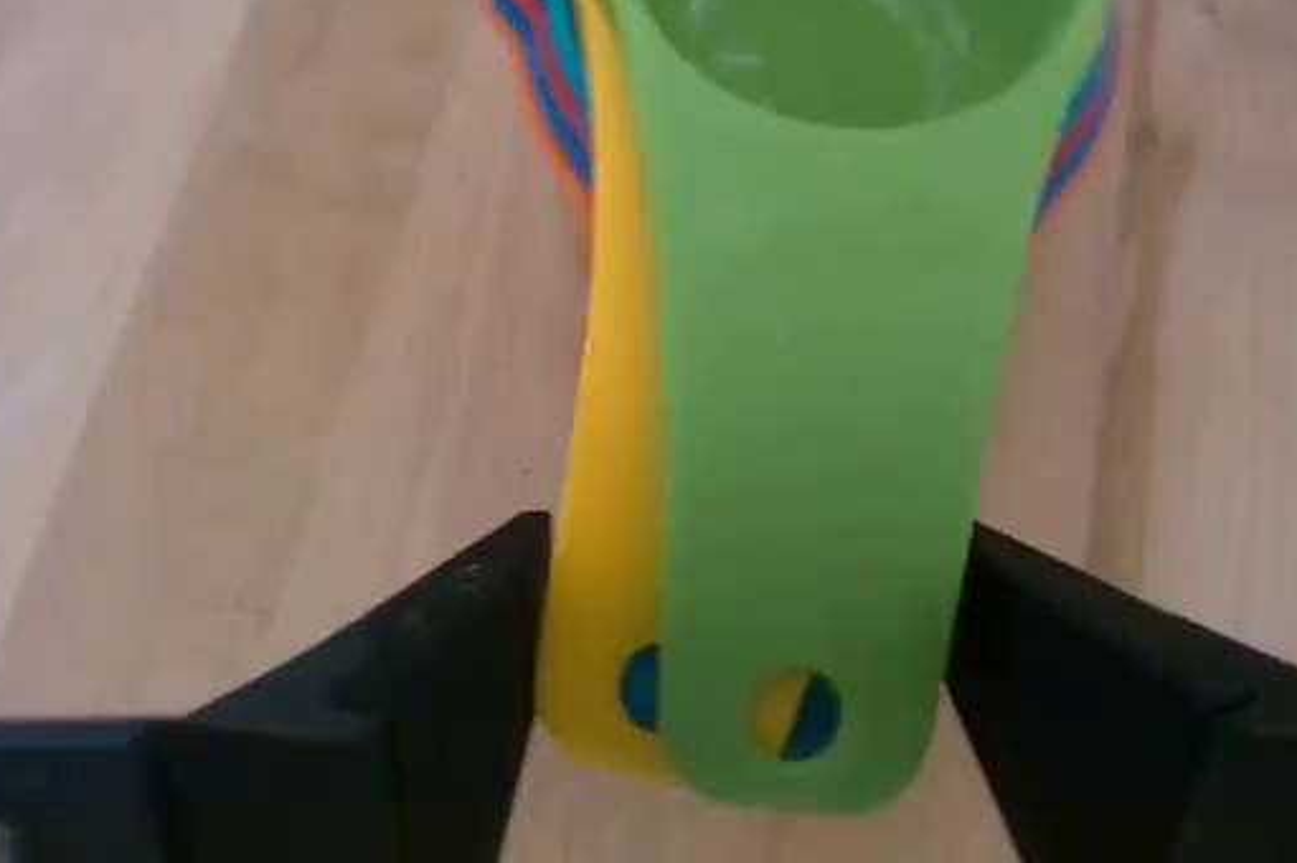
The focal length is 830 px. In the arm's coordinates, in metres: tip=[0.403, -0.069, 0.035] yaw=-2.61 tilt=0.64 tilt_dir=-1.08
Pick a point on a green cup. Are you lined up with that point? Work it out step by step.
Green cup: pixel (854, 74)
Spot straight below the gripper: (737, 557)
Gap right in the image ≈ 0.015 m
Gap up in the image ≈ 0.062 m
Image right, in the arm's axes = (cos(yaw), sin(yaw)) = (cos(-2.61), sin(-2.61)) = (-0.862, -0.507)
Image up, in the arm's axes = (-sin(yaw), cos(yaw)) = (0.507, -0.862)
Move = gap right × image right + gap up × image up = 0.015 × (-0.862, -0.507) + 0.062 × (0.507, -0.862) = (0.019, -0.061) m
New position = tip + move = (0.403, -0.069) + (0.019, -0.061) = (0.422, -0.130) m
Distance to move = √(0.019² + (-0.061)²) = 0.064 m
Lined up (within 0.02 m)? 0.064 ≥ 0.02, so no
